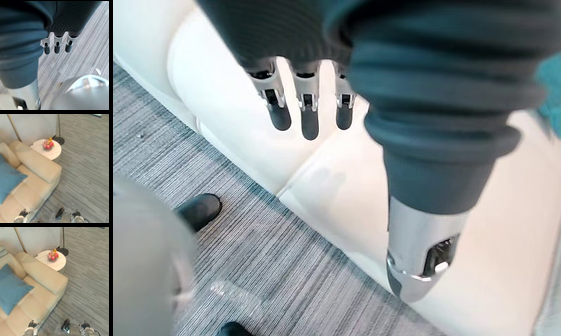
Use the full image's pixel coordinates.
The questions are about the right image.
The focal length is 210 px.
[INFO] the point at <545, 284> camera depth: 24.8 centimetres
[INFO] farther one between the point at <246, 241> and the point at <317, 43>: the point at <246, 241>
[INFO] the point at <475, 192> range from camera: 6.1 centimetres
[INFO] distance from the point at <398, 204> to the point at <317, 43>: 5.7 centimetres
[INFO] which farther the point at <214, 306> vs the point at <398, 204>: the point at <214, 306>
